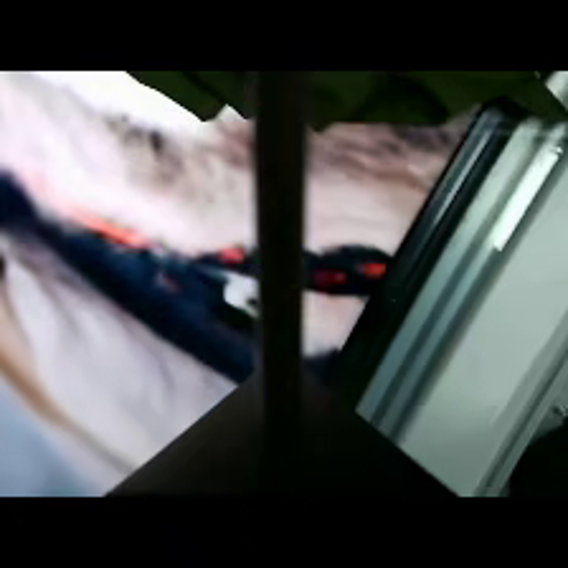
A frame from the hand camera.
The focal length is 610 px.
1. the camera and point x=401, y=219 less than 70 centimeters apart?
Yes
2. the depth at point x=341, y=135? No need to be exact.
Around 39 centimeters
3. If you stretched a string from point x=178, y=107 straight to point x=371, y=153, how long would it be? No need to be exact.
Around 13 centimeters
